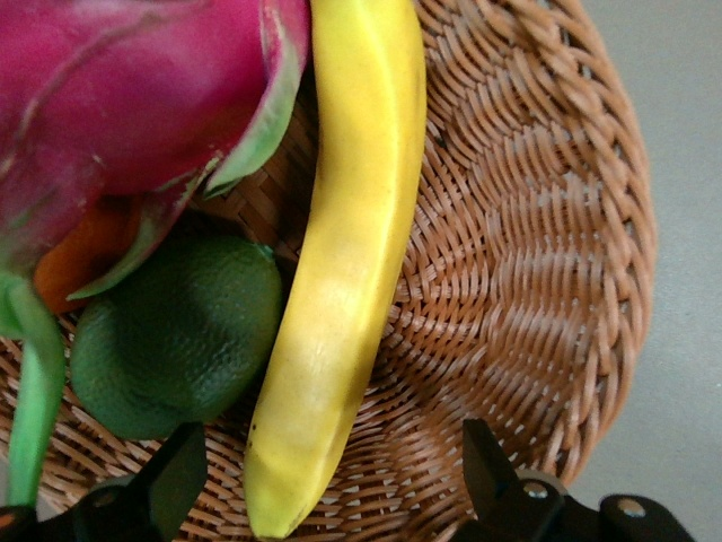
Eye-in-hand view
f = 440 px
Operator: How far off is the point at (329,410) from whoever took this picture (inches)? A rough figure will do.
Robot: 6 inches
Operator: Less than 10 inches from the camera: is that where the green fruit located at (174,339) is?
Robot: yes
Operator: In terms of depth, which comes first from the camera: the point at (287,246) or the point at (292,369)?
Robot: the point at (292,369)
Operator: I'd like to know which is nearer the camera: the point at (10,332) or the point at (255,256).
Robot: the point at (10,332)
Operator: Let me check the distance from the green fruit located at (174,339) to the point at (329,410). In inches, please. A rough figure will do.
Robot: 2 inches
Operator: Give me the range from the camera to the point at (517,150). In inches, please. A rough figure will do.
Robot: 6 inches
Operator: Please report the distance between the lens and the point at (627,235). In inches, please. A rough figure will do.
Robot: 5 inches
Operator: how far away is the point at (287,246) from the point at (627,235)
In inches, please. A rough figure will do.
Robot: 5 inches
